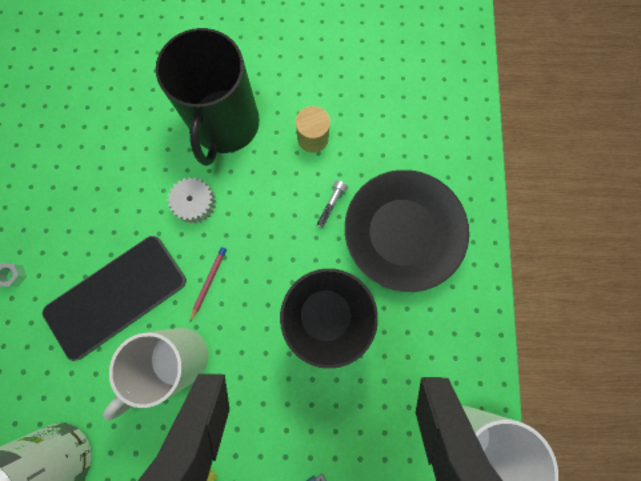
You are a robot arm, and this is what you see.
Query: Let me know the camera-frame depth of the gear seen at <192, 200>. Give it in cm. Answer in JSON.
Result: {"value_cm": 42.8}
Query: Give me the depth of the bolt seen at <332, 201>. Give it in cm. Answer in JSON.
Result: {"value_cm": 43.8}
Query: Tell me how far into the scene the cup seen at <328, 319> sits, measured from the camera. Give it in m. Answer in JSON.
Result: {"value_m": 0.423}
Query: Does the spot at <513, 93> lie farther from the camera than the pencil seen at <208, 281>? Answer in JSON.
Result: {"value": true}
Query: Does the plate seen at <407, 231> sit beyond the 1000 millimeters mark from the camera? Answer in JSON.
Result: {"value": false}
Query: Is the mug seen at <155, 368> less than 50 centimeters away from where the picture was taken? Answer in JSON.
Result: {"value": true}
